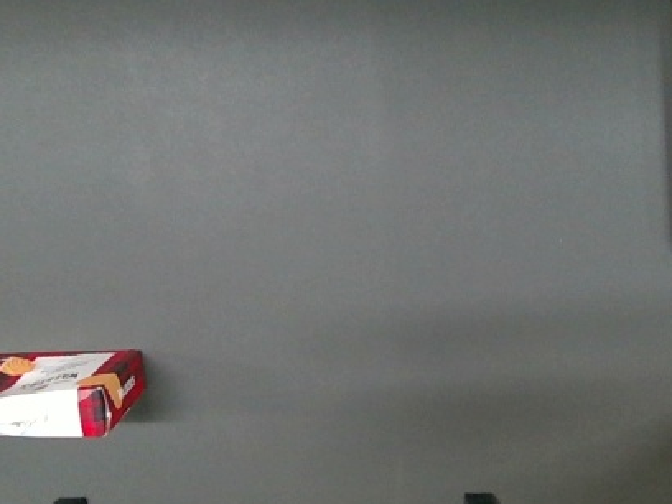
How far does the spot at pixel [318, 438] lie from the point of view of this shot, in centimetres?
Maybe 57.8 cm.

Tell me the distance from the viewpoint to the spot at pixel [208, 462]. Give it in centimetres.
57.7 cm.

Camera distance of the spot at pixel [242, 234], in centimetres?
Its depth is about 56.1 cm.

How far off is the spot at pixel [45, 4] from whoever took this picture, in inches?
Around 21.4 in.

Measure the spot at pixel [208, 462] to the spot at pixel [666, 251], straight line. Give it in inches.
Roughly 17.8 in in a straight line.

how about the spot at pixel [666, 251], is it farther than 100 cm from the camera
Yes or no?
no

